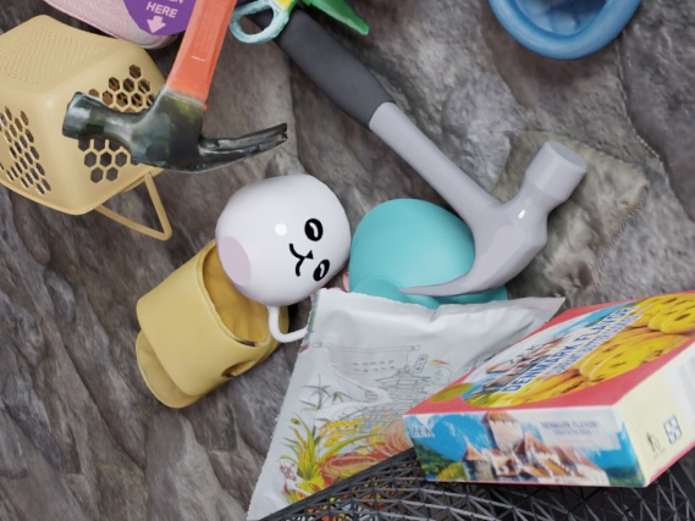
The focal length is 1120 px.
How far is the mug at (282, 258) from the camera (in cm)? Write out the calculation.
Endpoints: (283, 175), (282, 342)
Real size ≈ 11.9 cm
Size in the image = √((283 - 282)² + (342 - 175)²) = 167 px
Distance = focal length · real size / size in the image = 1120 · 11.9 / 167 = 79.8 cm
